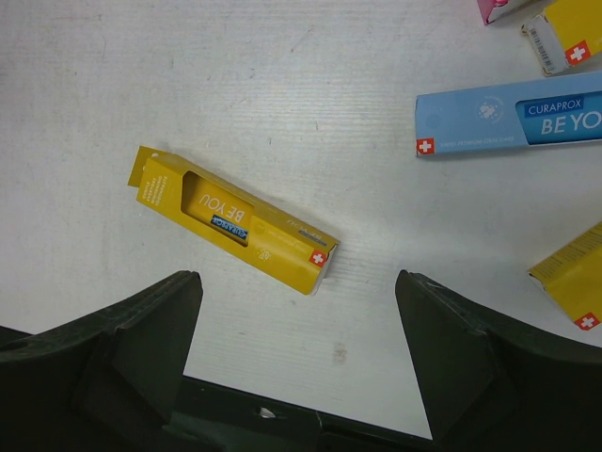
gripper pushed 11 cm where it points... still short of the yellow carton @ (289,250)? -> nope
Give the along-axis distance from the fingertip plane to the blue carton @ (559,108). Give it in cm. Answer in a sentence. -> For the fingertips to be even with the blue carton @ (559,108), the arm must advance 10.5 cm.
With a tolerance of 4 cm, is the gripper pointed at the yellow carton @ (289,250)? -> nope
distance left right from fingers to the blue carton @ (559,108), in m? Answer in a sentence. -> In the left-right direction, the blue carton @ (559,108) is displaced from the claw by 0.153 m right.
